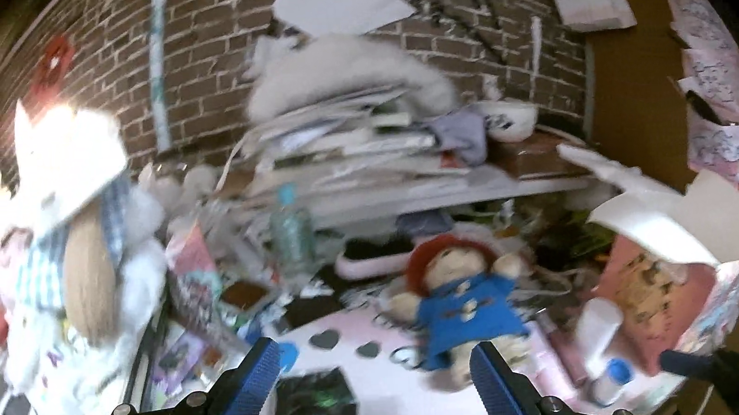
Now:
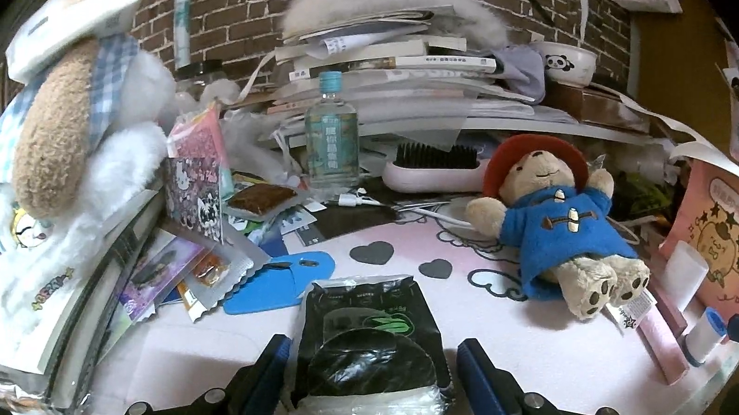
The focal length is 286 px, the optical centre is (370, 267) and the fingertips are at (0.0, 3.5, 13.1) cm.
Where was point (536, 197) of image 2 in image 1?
[444, 290]
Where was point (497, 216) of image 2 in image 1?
[412, 308]
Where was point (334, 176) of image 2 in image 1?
[299, 264]
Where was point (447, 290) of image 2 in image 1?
[373, 367]
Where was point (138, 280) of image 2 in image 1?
[164, 365]
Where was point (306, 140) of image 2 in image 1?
[273, 238]
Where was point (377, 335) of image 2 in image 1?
[316, 409]
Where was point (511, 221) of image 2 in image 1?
[423, 311]
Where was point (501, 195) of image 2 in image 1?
[421, 285]
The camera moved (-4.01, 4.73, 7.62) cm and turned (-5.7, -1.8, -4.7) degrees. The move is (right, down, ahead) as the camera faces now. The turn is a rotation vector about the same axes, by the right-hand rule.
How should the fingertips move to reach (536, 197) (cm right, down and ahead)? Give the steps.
Match in image 1: (444, 290)
Lens distortion: too large to triangulate
Depth by eye ≈ 16.1 cm
Right of the camera ≈ 10.8 cm
Down from the camera ≈ -4.6 cm
Offset = (right, down, depth) - fingertips = (10.8, -4.6, 16.1) - (0.0, 3.5, 13.1) = (10.8, -8.1, 3.0) cm
Between the fingers? no
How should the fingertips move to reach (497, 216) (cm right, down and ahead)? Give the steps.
Match in image 1: (412, 308)
Lens distortion: too large to triangulate
Depth by eye ≈ 17.0 cm
Right of the camera ≈ 8.2 cm
Down from the camera ≈ -3.3 cm
Offset = (right, down, depth) - fingertips = (8.2, -3.3, 17.0) - (0.0, 3.5, 13.1) = (8.2, -6.8, 3.9) cm
Between the fingers? no
